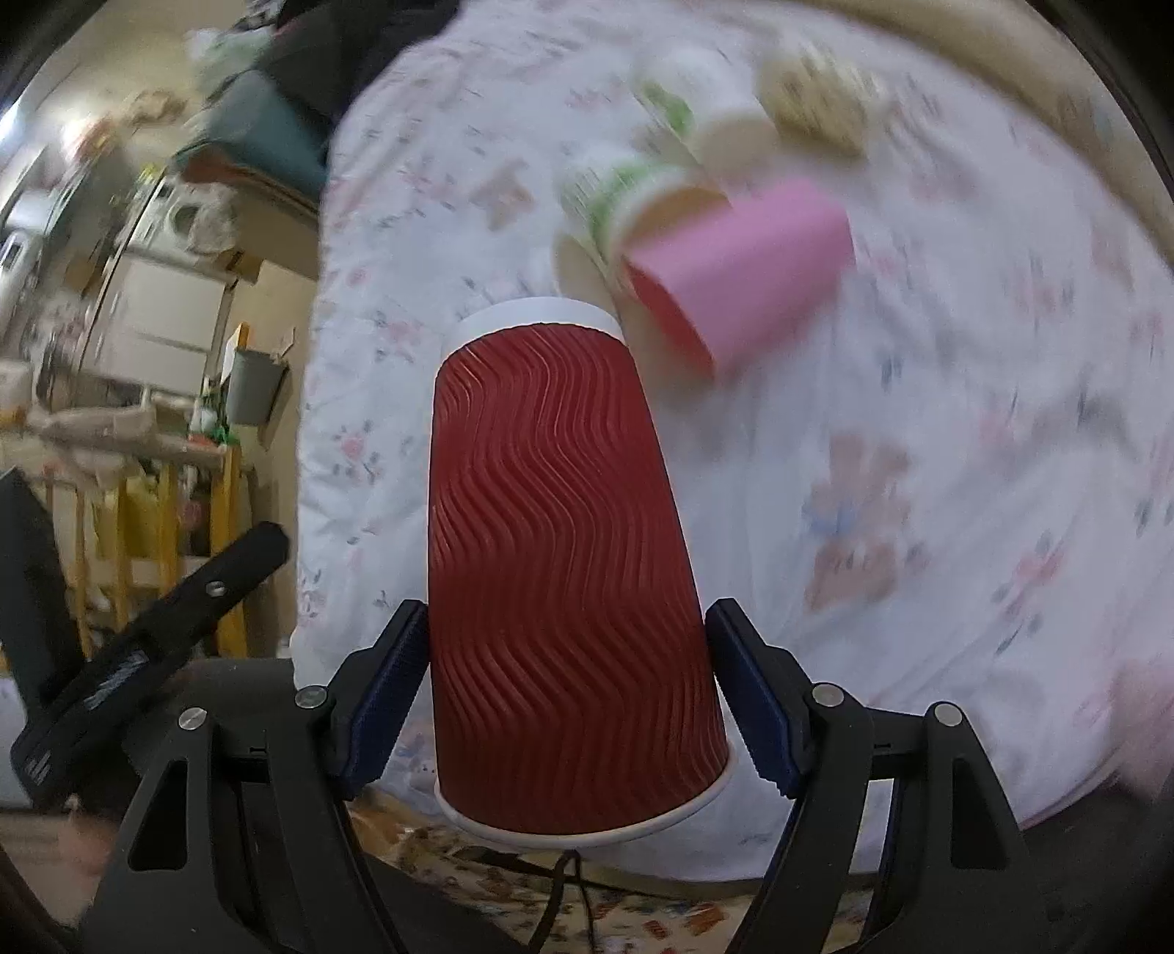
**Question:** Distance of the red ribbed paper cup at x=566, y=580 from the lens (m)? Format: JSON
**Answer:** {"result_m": 0.087}

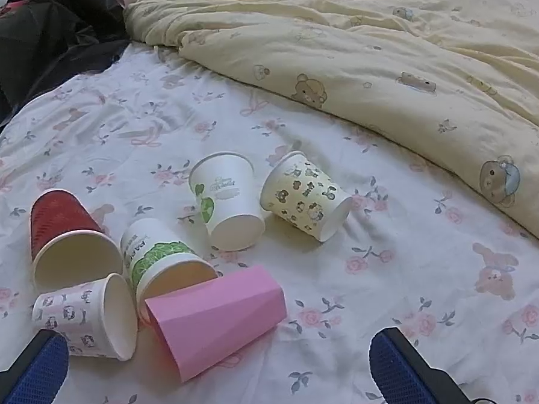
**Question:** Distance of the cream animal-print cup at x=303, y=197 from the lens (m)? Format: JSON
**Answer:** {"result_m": 0.332}

